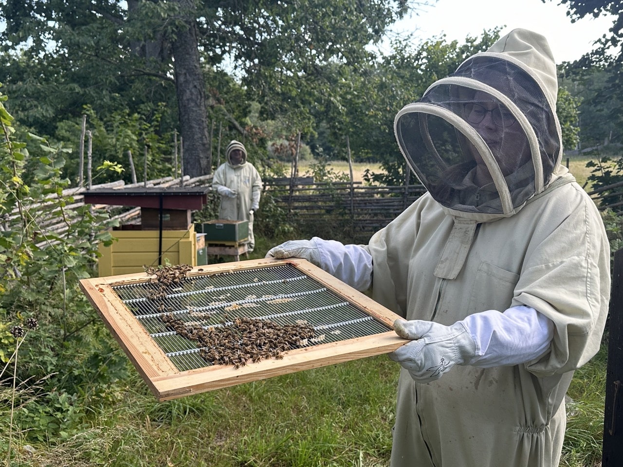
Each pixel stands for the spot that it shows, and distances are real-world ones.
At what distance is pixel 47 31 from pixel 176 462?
13.0 meters

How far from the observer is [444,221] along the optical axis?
202 cm

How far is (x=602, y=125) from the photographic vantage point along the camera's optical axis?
289 inches

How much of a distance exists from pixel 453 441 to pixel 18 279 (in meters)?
2.94

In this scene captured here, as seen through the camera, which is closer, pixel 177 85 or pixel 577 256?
pixel 577 256

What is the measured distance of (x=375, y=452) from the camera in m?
3.25

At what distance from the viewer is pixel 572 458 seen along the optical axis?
3.18m

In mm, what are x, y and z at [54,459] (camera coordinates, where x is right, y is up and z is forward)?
(-1416, -1250, 2807)

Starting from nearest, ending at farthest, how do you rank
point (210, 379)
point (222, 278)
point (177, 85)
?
point (210, 379) < point (222, 278) < point (177, 85)

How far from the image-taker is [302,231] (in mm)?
11266

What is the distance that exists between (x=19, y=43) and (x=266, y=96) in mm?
6806

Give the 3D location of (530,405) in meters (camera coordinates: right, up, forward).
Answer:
(0.73, -0.58, 1.71)

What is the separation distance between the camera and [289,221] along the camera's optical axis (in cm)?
1148

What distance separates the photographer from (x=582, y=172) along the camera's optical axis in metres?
21.3

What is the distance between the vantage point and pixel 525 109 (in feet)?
5.46

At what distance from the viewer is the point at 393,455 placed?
7.07 feet

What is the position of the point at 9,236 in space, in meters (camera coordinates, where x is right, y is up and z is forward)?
(-1.76, -0.02, 2.96)

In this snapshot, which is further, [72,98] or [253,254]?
[72,98]

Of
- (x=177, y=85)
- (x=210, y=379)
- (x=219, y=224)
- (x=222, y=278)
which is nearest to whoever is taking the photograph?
(x=210, y=379)

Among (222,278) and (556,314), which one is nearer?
(556,314)

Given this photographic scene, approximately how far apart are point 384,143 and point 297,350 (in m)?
11.1

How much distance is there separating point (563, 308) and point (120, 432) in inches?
107

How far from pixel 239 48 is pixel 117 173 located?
436cm
